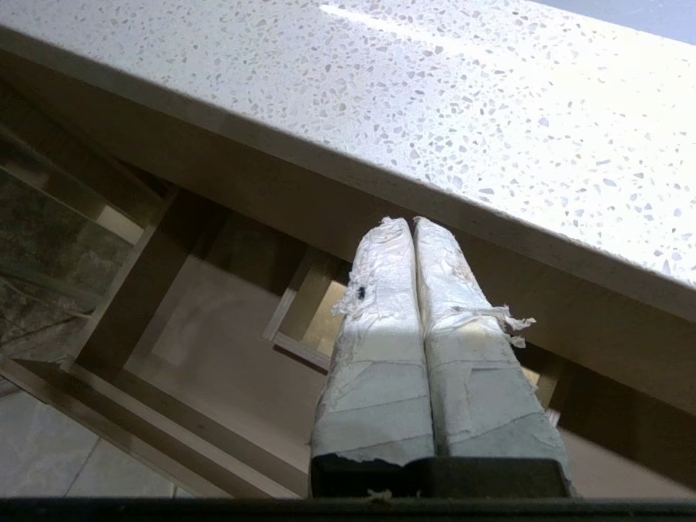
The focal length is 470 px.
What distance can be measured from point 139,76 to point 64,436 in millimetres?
1057

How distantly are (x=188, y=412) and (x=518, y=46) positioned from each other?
2.382ft

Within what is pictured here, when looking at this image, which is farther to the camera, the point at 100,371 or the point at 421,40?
the point at 100,371

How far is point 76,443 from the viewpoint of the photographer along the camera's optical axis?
106.9cm

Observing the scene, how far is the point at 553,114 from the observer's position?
0.808ft

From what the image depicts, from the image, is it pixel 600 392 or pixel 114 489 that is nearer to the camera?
pixel 600 392

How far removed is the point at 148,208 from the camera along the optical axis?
2.887ft

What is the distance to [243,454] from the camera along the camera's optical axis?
72.7cm

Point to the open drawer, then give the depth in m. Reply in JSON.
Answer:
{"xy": [224, 349], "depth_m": 0.828}

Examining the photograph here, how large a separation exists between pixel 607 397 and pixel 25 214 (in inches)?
55.05

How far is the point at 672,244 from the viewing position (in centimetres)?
21.6

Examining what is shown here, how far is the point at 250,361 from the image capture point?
0.814m

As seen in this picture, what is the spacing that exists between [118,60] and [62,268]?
1.037 meters

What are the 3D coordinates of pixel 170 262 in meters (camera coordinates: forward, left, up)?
(0.832, 0.309, -0.003)

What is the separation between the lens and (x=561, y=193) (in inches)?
9.13

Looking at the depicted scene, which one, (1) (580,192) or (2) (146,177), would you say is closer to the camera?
(1) (580,192)

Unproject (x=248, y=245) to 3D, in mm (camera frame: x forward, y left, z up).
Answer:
(872, 183, 28)

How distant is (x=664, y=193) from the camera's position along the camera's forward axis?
0.224 meters
